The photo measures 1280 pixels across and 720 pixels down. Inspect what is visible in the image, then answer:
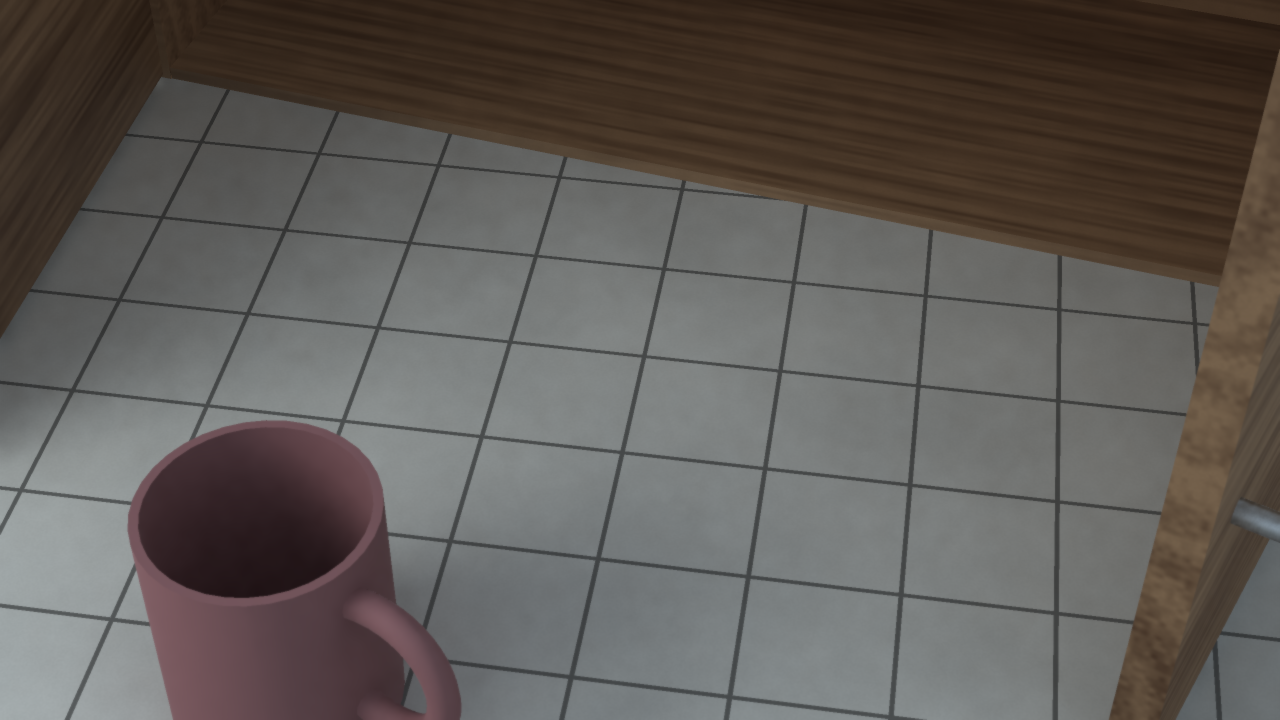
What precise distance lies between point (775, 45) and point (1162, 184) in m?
0.18

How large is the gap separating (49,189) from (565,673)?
0.968ft

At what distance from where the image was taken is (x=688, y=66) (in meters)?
0.89

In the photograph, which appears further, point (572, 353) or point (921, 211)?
point (921, 211)

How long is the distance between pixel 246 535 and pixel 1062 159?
38.1cm

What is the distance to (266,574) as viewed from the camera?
664 millimetres

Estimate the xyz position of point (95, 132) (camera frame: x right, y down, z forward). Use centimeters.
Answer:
(-21.9, -9.1, 82.9)

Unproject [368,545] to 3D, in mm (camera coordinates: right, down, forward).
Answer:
(-77, 53, 586)

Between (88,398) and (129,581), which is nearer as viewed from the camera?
(129,581)

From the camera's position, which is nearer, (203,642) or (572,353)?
(203,642)

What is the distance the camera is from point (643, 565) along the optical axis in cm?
69.0

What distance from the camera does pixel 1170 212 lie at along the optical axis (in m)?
0.82

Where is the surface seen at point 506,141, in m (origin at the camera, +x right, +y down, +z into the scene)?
(-0.056, -0.091, 0.859)

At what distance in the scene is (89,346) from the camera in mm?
768

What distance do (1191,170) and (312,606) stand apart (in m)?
0.44

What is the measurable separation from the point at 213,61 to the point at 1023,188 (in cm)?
35.0

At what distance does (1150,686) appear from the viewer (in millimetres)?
592

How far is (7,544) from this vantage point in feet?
2.28

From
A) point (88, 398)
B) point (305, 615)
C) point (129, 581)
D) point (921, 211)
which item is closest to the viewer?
point (305, 615)

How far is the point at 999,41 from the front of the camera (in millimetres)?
907

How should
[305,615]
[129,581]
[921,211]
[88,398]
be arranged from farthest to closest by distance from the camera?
1. [921,211]
2. [88,398]
3. [129,581]
4. [305,615]

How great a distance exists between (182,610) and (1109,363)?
0.36 metres

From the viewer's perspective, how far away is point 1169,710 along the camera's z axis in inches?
24.18
